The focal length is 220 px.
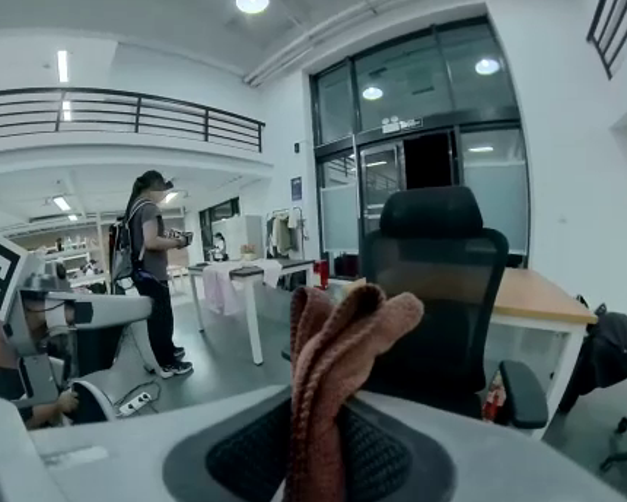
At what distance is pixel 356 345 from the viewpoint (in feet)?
0.285

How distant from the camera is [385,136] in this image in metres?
3.315

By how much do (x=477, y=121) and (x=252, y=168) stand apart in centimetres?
393.6

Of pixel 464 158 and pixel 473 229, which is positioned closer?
pixel 473 229

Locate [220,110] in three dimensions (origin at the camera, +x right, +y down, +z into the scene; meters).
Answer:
(-1.797, -2.810, 3.908)

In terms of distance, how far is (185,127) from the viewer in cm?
353.2

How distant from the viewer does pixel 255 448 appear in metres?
0.057

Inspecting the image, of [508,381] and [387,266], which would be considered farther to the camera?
[387,266]

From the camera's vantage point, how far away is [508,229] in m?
2.392

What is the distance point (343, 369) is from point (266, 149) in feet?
17.187

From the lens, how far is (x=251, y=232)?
474.1 centimetres

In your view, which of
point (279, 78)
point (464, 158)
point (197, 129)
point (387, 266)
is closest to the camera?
point (387, 266)

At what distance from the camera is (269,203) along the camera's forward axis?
4.752m

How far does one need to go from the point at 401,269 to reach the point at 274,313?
2295mm

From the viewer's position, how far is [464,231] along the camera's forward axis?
25.18 inches

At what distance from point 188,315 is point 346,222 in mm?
3010

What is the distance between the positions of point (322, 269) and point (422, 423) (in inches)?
149.54

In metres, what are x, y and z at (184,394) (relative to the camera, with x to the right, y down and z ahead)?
(-0.887, 0.946, 1.183)

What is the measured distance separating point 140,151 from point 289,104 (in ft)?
9.408

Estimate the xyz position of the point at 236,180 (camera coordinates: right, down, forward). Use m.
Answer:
(-1.696, -1.603, 4.782)

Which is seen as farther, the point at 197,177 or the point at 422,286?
the point at 197,177

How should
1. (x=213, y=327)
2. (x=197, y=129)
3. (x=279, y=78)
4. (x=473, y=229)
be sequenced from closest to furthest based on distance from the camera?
1. (x=473, y=229)
2. (x=213, y=327)
3. (x=197, y=129)
4. (x=279, y=78)

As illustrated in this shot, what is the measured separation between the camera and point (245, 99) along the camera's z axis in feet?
14.293
